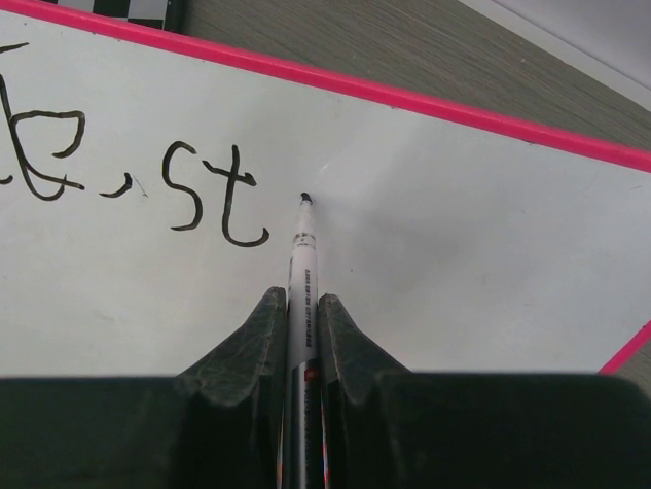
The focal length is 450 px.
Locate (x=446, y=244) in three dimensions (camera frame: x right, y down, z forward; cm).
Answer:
(5.1, 0.0, 19.1)

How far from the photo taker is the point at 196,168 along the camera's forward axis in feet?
0.623

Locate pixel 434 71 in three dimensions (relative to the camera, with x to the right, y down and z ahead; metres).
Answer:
(0.103, -0.164, 0.425)

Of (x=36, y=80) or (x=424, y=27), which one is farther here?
(x=424, y=27)

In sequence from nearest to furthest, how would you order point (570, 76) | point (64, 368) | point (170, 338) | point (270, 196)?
point (270, 196), point (170, 338), point (64, 368), point (570, 76)

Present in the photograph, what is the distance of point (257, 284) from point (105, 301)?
101 mm

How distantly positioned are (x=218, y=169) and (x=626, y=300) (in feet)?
0.603

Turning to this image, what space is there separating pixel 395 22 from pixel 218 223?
329mm

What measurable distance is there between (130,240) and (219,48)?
0.366 feet

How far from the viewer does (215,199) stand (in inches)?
7.80

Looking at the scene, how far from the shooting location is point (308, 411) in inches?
3.82

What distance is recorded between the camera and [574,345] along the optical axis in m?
0.212

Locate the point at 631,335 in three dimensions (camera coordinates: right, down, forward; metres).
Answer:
(0.138, 0.041, 0.203)

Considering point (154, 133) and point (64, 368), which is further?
point (64, 368)

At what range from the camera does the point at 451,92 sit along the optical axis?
42.2 centimetres

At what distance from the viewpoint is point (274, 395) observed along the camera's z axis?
87 millimetres

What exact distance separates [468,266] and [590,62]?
34.9 centimetres

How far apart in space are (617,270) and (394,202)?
0.317 feet

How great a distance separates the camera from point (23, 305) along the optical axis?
0.276 meters

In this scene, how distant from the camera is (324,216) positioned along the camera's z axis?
7.60 inches

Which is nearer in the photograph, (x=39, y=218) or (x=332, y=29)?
(x=39, y=218)

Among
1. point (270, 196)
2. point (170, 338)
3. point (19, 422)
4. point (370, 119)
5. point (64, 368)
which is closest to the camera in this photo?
point (19, 422)

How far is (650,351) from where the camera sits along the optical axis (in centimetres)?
38.3
